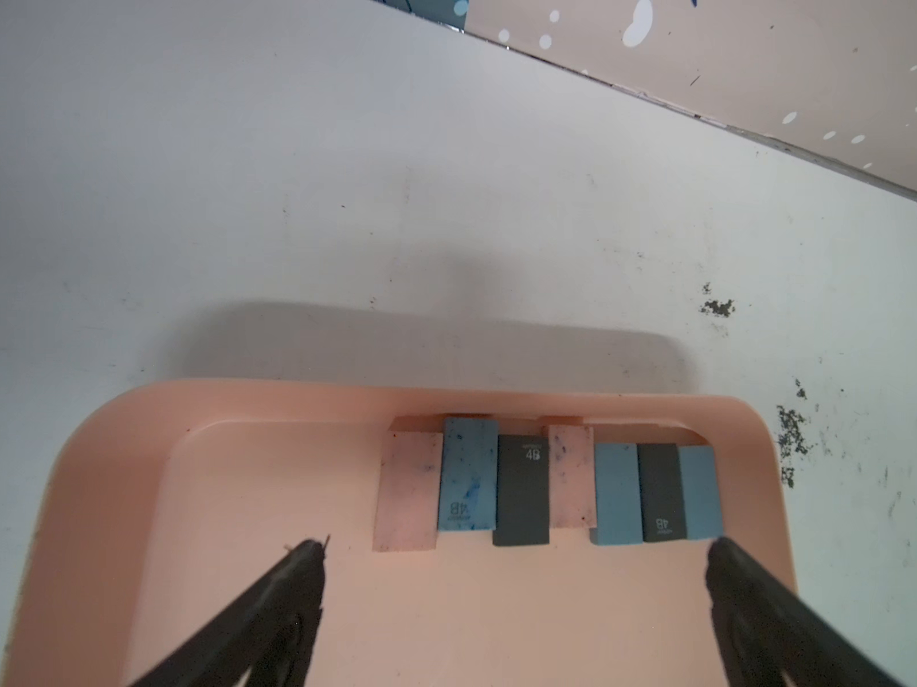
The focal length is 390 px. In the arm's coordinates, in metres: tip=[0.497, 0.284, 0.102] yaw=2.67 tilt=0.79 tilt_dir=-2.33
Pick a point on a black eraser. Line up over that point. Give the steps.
Black eraser: pixel (659, 461)
Spot straight below the gripper: (470, 518)
Gap right in the picture ≈ 0.100 m
Gap up in the picture ≈ 0.023 m
Picture right, in the arm's axes = (cos(yaw), sin(yaw)) = (cos(2.67), sin(2.67)) = (-0.891, 0.454)
Picture up, in the arm's axes = (-sin(yaw), cos(yaw)) = (-0.454, -0.891)
Move = gap right * picture right + gap up * picture up = 0.100 * (-0.891, 0.454) + 0.023 * (-0.454, -0.891) = (-0.100, 0.025) m
New position = tip + move = (0.497, 0.284) + (-0.100, 0.025) = (0.397, 0.309) m
Length of the move = sqrt((-0.100)^2 + 0.025^2) = 0.103 m
Lined up already (within 0.02 m)? 0.103 >= 0.02, so no
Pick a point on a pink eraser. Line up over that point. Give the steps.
Pink eraser: pixel (403, 509)
Spot straight below the gripper: (470, 518)
Gap right in the picture ≈ -0.027 m
Gap up in the picture ≈ 0.004 m
Picture right, in the arm's axes = (cos(yaw), sin(yaw)) = (cos(2.67), sin(2.67)) = (-0.891, 0.454)
Picture up, in the arm's axes = (-sin(yaw), cos(yaw)) = (-0.454, -0.891)
Move = gap right * picture right + gap up * picture up = -0.027 * (-0.891, 0.454) + 0.004 * (-0.454, -0.891) = (0.022, -0.016) m
New position = tip + move = (0.497, 0.284) + (0.022, -0.016) = (0.519, 0.268) m
Length of the move = sqrt(0.022^2 + (-0.016)^2) = 0.027 m
Lined up already (within 0.02 m)? 0.027 >= 0.02, so no
